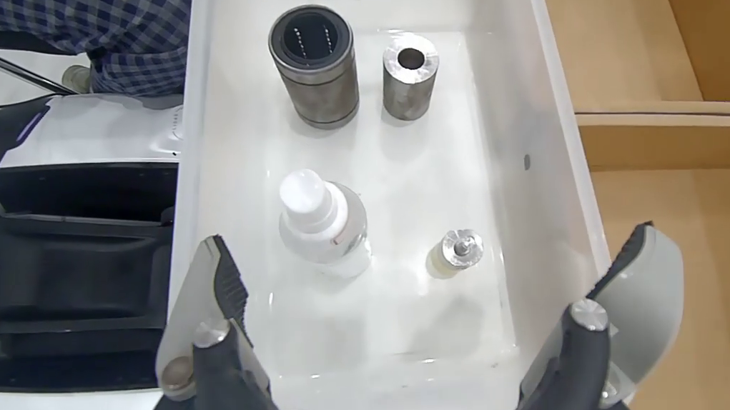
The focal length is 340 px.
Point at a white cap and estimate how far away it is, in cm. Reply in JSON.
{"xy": [304, 200], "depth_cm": 11.6}
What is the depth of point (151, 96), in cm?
51.0
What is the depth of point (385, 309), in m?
0.241
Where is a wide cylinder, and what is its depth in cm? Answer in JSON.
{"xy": [310, 43], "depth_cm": 23.0}
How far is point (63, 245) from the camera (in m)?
0.496
